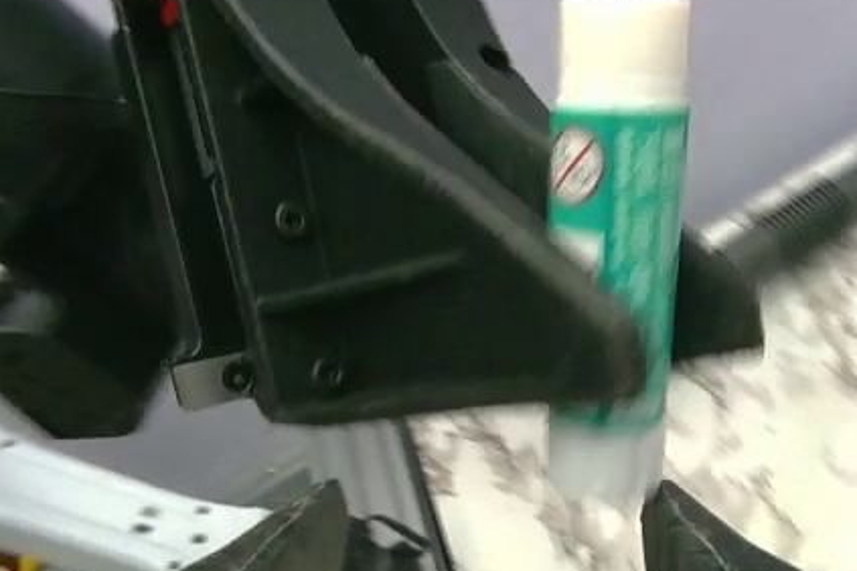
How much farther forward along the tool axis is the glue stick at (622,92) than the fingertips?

0.019 meters

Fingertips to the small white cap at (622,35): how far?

0.083 meters

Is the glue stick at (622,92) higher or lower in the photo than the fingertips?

higher

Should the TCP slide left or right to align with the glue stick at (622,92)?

right

